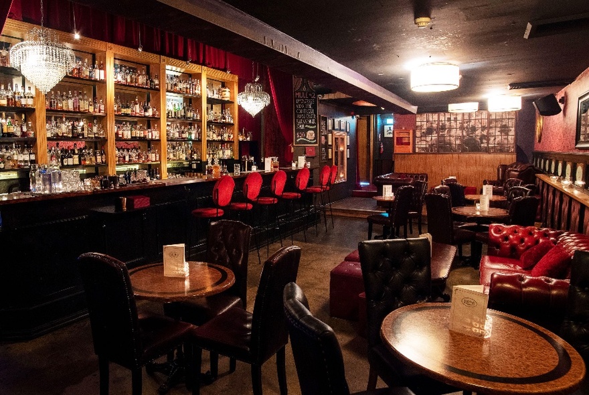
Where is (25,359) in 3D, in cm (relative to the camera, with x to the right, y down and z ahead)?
(-203, 122, 321)

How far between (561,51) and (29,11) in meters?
6.24

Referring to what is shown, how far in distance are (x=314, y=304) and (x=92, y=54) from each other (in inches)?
186

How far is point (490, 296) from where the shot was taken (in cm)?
250

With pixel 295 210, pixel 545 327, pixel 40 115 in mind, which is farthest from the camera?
pixel 295 210

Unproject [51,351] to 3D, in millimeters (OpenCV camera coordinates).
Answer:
(-1895, 1205, 3336)

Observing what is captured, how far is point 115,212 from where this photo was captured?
4.19m

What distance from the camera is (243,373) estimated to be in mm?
3041

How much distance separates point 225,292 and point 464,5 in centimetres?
303

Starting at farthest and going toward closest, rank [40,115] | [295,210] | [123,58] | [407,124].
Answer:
[407,124], [295,210], [123,58], [40,115]

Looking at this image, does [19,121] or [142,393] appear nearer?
[142,393]

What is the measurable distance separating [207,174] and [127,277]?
4.45m

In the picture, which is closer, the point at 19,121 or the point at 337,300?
the point at 337,300

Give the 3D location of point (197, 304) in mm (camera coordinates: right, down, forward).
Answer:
(-719, 793, 3152)

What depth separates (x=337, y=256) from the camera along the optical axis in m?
6.23

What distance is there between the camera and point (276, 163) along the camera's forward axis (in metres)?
7.64

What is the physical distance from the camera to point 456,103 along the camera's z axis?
10758mm

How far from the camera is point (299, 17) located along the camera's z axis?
3768 millimetres

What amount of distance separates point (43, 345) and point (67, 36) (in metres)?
3.84

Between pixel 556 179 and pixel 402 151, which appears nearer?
pixel 556 179

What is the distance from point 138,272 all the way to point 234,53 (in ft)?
7.91

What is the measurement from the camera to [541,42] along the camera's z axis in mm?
4871

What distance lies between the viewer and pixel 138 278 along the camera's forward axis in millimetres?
2824
